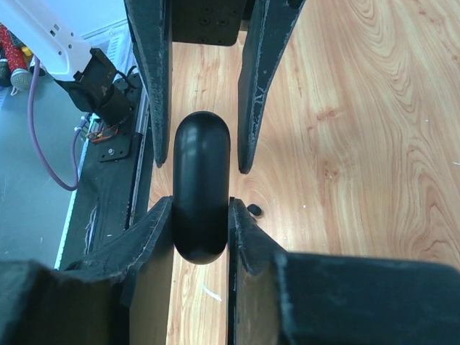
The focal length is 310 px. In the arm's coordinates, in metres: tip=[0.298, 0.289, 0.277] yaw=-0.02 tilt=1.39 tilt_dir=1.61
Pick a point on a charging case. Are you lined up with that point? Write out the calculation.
Charging case: at (201, 160)
Going straight down, the gripper lands at: (197, 206)
Gap right in the image ≈ 0.013 m
Gap up in the image ≈ 0.007 m
Image right, in the arm's axes = (cos(yaw), sin(yaw)) = (cos(-0.02), sin(-0.02)) = (1.000, -0.020)
Image up, in the arm's axes = (-sin(yaw), cos(yaw)) = (0.020, 1.000)
Move = gap right × image right + gap up × image up = 0.013 × (1.000, -0.020) + 0.007 × (0.020, 1.000) = (0.013, 0.007) m
New position = tip + move = (0.298, 0.289) + (0.013, 0.007) = (0.311, 0.296) m
Length of the move = √(0.013² + 0.007²) = 0.015 m
Lined up (within 0.02 m)? 0.015 < 0.02, so yes
